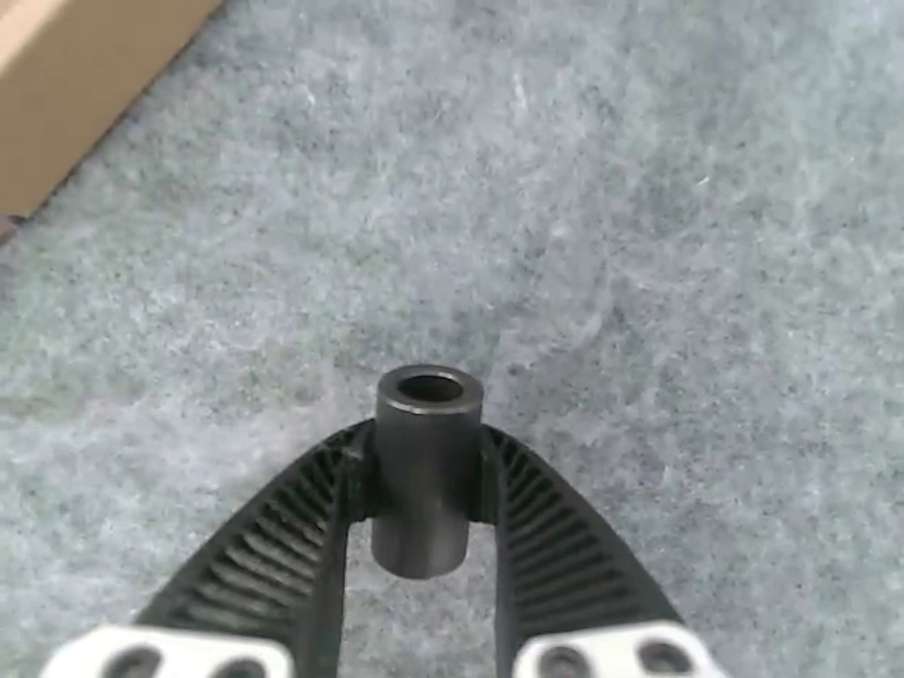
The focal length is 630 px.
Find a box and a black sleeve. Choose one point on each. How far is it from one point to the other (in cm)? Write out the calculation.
Box: at (64, 72), depth ≈ 11.4 cm
Black sleeve: at (425, 497), depth ≈ 11.5 cm
Difference across the image ≈ 10.0 cm
Depth difference = 11.5 - 11.4 = 0.1 cm
Total distance = √(difference across the image² + depth difference²) = √(10.0² + 0.1²) = 10.0 cm
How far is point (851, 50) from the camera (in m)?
0.156
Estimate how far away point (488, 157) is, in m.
0.149
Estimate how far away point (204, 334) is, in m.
0.144
